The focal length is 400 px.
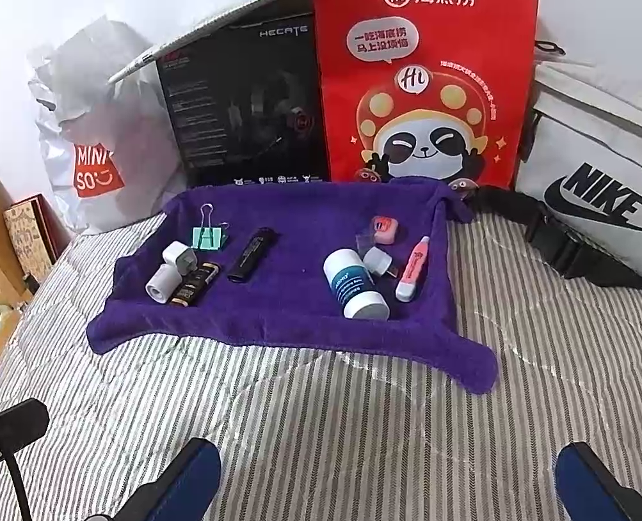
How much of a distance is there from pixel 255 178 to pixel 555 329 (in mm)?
417

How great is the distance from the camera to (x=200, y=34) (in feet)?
1.181

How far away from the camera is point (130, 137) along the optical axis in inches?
18.01

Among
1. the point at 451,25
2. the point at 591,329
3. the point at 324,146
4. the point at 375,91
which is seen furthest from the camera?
the point at 324,146

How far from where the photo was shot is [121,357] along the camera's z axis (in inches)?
14.31

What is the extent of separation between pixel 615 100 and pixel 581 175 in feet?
0.316

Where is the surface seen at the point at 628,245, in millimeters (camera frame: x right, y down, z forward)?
(320, -31, 324)

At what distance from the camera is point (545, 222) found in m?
0.365

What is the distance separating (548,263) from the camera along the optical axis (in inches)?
14.65

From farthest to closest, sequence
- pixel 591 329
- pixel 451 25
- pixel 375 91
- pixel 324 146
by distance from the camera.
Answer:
pixel 324 146
pixel 375 91
pixel 451 25
pixel 591 329

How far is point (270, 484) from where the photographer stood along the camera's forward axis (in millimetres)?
246

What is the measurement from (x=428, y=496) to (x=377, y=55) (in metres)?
0.417

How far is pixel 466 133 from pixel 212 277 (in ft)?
1.060

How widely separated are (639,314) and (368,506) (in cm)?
32.7

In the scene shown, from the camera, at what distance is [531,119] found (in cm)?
39.0

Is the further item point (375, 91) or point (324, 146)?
point (324, 146)

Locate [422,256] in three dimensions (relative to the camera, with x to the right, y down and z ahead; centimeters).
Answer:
(9.8, -0.5, 37.6)

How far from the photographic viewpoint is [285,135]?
484 millimetres

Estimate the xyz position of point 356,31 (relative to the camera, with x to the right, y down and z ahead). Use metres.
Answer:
(0.026, -0.246, 0.369)

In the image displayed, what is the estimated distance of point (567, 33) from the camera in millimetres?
381

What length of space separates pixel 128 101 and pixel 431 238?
422mm

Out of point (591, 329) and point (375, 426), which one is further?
point (591, 329)

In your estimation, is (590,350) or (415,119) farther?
(415,119)
